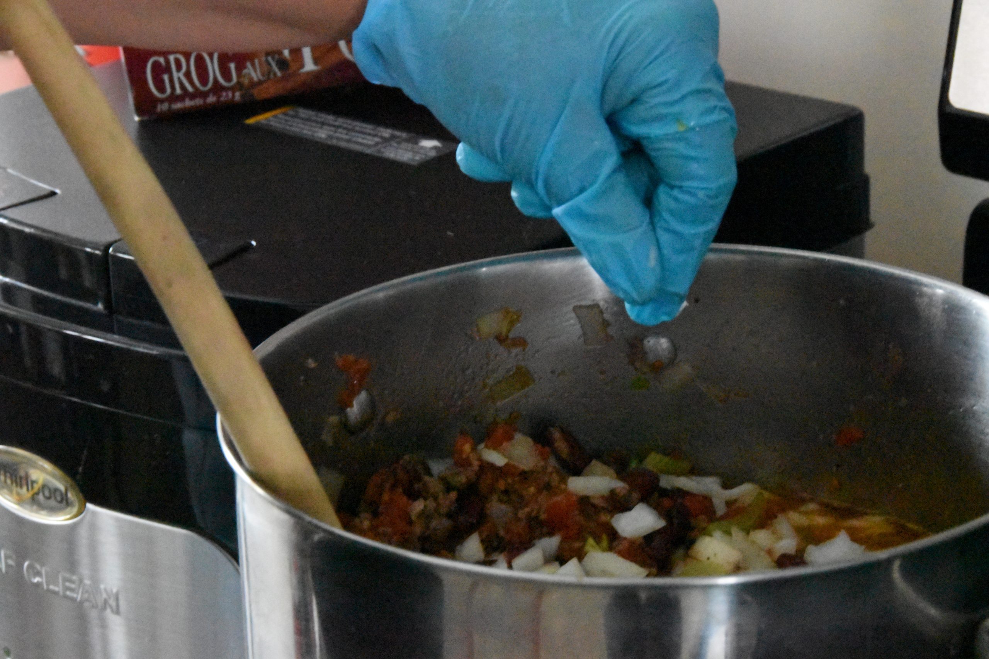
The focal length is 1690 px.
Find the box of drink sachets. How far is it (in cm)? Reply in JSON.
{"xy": [230, 77], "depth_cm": 82.1}
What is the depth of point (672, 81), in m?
0.567
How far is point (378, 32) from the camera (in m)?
0.604
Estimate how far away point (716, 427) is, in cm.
65.7
